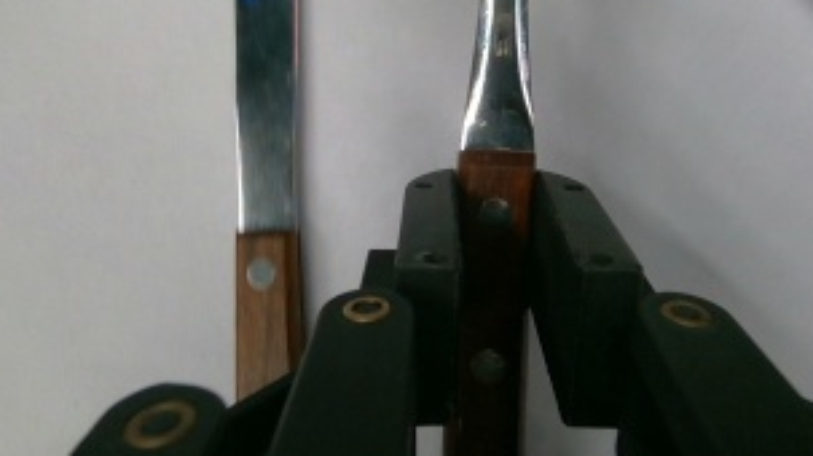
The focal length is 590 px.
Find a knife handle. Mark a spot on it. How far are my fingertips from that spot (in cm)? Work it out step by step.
Where the fingertips would meet: pixel (480, 208), depth ~ 11.2 cm
Knife handle: pixel (269, 315), depth ~ 12.1 cm
Forward = object depth - fingertip depth = 12.1 - 11.2 = 0.9 cm
Right of the fingertips ~ -4.3 cm
Down from the fingertips ~ 2.3 cm
Total distance = sqrt(forward**2 + right**2 + down**2) = sqrt(0.9**2 + (-4.3)**2 + 2.3**2) = 5.0 cm
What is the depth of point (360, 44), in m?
0.14
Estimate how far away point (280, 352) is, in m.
0.12
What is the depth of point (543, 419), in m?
0.12
